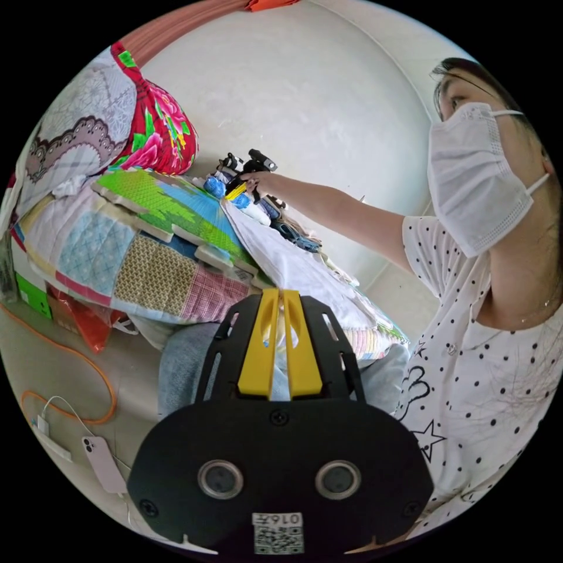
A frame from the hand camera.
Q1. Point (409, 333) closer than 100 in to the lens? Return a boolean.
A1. true

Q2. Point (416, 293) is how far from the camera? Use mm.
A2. 1754

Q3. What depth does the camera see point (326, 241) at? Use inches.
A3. 61.9

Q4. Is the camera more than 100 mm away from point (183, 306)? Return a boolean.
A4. true

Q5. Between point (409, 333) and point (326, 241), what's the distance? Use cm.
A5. 154.1

